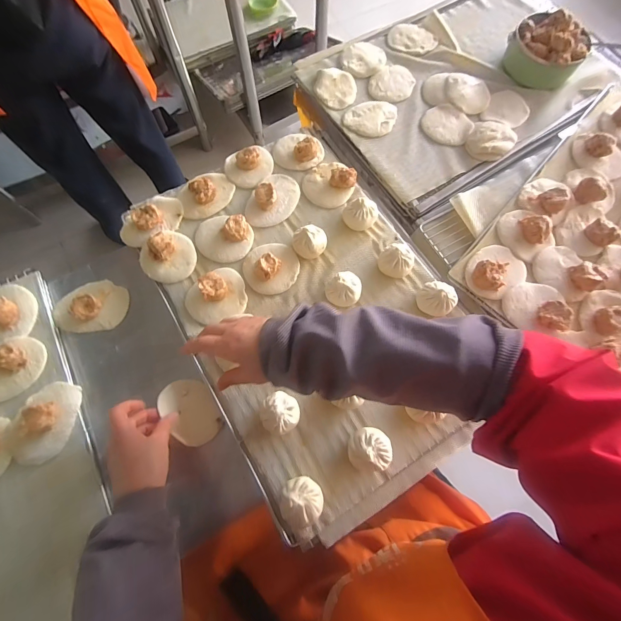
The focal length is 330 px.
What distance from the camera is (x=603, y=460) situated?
0.206 meters

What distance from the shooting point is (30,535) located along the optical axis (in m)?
0.453

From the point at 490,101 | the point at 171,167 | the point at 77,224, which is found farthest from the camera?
the point at 77,224

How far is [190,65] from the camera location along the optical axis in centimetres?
148.0

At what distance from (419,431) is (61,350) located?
0.566 metres

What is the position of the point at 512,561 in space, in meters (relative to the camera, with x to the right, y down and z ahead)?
(0.141, 0.175, 0.231)

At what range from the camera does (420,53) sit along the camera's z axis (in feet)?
2.291

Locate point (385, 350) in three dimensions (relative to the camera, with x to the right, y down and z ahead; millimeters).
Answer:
(69, 37, 307)

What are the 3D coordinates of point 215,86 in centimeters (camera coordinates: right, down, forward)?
(-41.6, -98.1, 144.9)

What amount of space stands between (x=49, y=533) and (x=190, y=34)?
6.214 ft

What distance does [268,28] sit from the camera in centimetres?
149.4

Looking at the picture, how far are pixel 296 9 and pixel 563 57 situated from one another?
4.726 ft

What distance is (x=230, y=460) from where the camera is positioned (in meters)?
0.544

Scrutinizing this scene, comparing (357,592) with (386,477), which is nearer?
(357,592)

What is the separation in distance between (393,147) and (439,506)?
61.8 centimetres

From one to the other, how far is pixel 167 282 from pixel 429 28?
77.9 centimetres

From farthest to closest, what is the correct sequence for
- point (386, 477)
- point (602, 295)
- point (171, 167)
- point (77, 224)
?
point (77, 224) > point (171, 167) > point (602, 295) > point (386, 477)

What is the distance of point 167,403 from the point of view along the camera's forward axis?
508 mm

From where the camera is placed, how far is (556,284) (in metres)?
0.533

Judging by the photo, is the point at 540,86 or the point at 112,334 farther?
the point at 540,86

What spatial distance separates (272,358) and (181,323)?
0.819ft

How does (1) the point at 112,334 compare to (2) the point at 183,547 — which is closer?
(2) the point at 183,547

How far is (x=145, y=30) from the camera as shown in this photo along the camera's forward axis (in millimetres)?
1429
